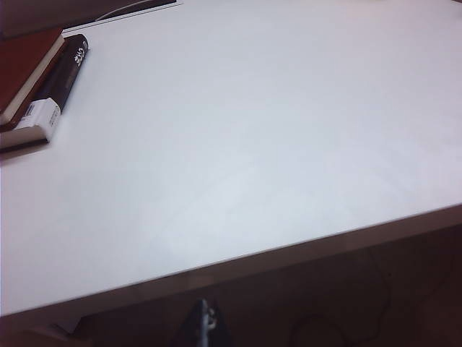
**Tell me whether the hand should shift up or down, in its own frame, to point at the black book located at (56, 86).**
down

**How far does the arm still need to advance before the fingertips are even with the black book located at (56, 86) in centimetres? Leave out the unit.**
33

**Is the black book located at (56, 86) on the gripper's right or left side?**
left

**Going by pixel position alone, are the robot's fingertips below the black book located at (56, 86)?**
yes

